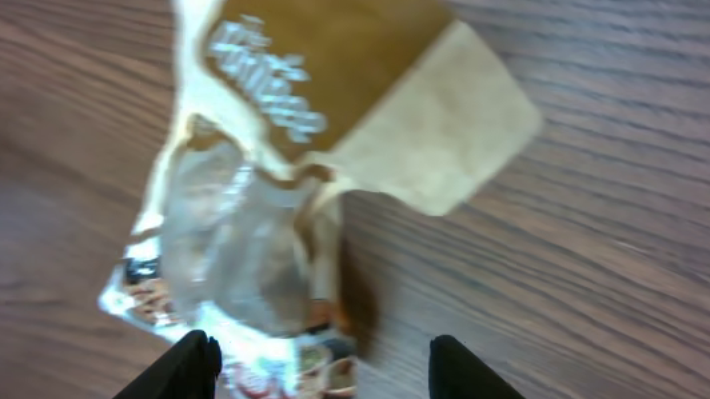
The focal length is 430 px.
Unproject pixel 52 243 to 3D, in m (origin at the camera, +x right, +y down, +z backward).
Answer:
(-0.191, 0.028, -0.262)

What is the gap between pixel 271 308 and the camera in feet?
0.567

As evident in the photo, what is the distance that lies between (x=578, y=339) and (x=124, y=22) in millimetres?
266

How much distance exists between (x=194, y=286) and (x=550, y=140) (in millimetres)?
167

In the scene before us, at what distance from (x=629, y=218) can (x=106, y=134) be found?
0.259 metres

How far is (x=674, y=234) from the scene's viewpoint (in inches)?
6.90

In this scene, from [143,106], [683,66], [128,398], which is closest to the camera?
[128,398]

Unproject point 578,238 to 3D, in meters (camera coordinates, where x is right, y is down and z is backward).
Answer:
(0.093, 0.016, -0.184)

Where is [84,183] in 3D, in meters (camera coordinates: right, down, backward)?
(-0.159, -0.009, -0.245)

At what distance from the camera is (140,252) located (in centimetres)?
22.1

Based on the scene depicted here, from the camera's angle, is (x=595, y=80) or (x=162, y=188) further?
(x=162, y=188)

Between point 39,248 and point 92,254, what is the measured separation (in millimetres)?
44

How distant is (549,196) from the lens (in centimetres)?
18.4

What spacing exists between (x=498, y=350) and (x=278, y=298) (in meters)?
0.106

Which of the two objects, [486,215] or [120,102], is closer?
[486,215]

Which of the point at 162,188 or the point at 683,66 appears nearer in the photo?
the point at 683,66

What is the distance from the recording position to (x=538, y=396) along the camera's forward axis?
0.666 feet

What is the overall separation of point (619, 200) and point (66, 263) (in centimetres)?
30.3

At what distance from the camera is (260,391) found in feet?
0.607

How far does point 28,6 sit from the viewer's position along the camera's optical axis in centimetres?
22.9

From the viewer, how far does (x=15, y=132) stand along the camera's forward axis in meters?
0.251

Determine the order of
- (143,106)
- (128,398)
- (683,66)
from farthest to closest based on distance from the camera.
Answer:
(143,106), (683,66), (128,398)

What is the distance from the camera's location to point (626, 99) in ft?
0.556
